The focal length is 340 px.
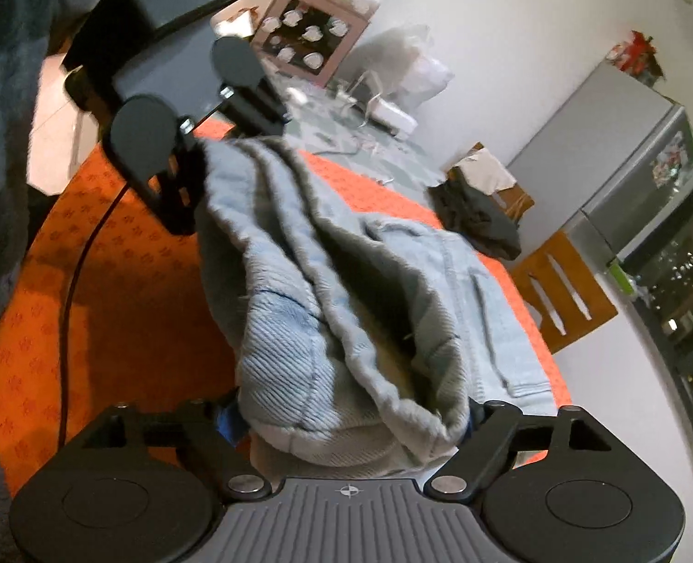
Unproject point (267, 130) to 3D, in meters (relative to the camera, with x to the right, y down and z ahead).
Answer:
(-0.063, -0.122, 0.253)

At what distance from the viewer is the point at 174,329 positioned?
0.225 meters

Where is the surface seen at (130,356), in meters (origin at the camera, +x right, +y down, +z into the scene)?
(-0.144, 0.048, 0.193)

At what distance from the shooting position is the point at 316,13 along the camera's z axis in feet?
2.422

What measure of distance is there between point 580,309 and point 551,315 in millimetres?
123

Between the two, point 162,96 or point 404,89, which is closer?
point 162,96

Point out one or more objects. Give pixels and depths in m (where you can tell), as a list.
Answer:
- orange tablecloth [122, 281]: 0.223 m
- black cable [74, 280]
- light blue denim garment [306, 281]
- wooden chair [565, 295]: 1.103 m
- crumpled black garment [482, 221]: 0.637 m

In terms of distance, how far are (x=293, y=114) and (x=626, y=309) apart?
69.73 inches

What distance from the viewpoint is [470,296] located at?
327mm

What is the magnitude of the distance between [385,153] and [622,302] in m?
1.520

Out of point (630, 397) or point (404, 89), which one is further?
point (630, 397)

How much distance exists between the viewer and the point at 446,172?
1486 mm

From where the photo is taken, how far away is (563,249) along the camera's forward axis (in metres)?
1.141

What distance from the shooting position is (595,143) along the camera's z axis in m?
1.110

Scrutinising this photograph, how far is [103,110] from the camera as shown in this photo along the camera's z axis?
15.2 cm

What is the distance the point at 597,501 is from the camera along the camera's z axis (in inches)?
1.57

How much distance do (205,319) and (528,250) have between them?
56.13 inches
